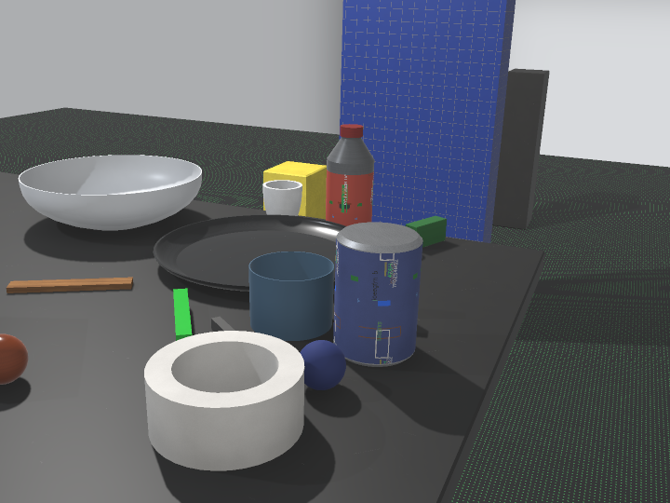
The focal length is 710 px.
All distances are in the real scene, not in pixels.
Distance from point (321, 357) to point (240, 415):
10.8 centimeters
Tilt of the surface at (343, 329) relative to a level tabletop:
90 deg
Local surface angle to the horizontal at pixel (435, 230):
90 deg
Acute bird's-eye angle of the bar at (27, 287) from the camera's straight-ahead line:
80 deg
